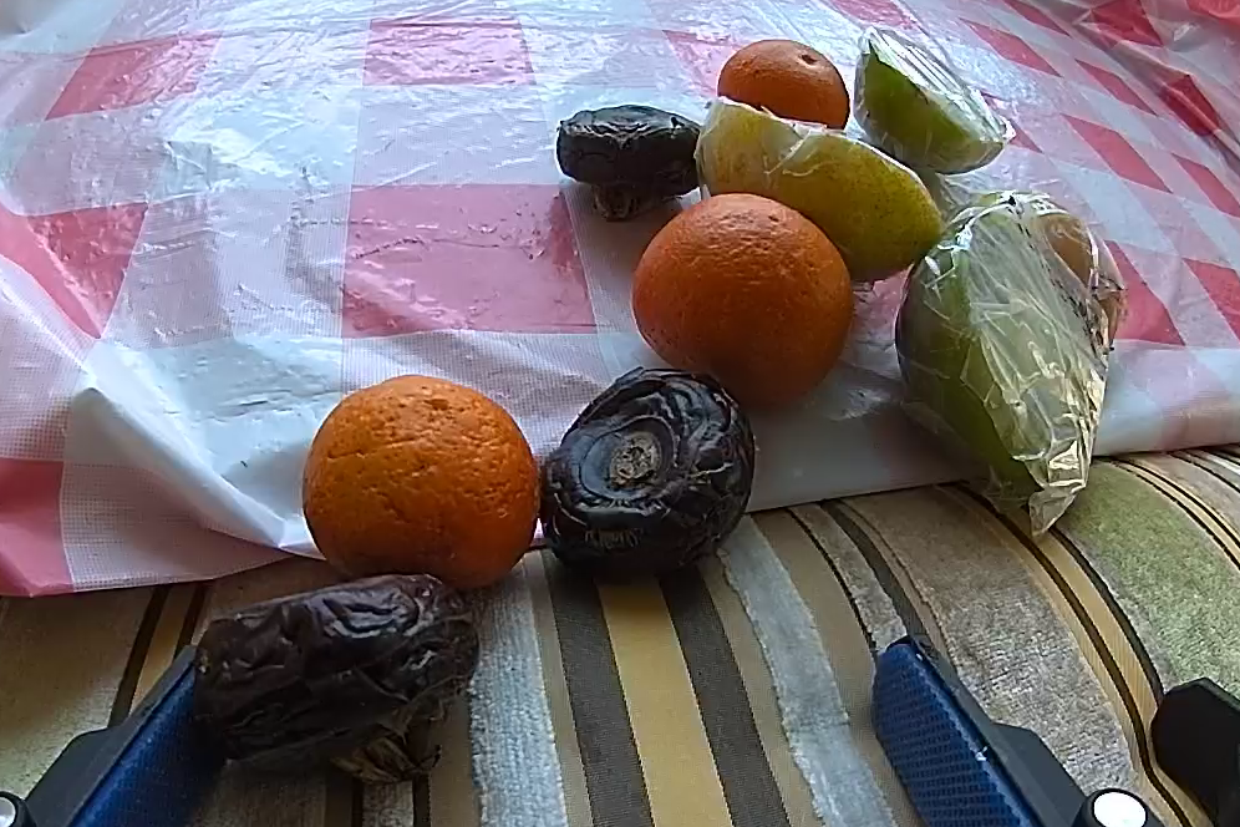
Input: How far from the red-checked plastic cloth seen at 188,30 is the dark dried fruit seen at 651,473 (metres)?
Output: Approximately 0.253 metres.
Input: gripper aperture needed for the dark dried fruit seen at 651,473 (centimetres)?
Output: The dark dried fruit seen at 651,473: about 3.4 centimetres.
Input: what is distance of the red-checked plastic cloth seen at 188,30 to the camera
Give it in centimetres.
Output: Roughly 24.0 centimetres.
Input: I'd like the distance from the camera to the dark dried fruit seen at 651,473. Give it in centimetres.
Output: Maybe 12.6 centimetres.
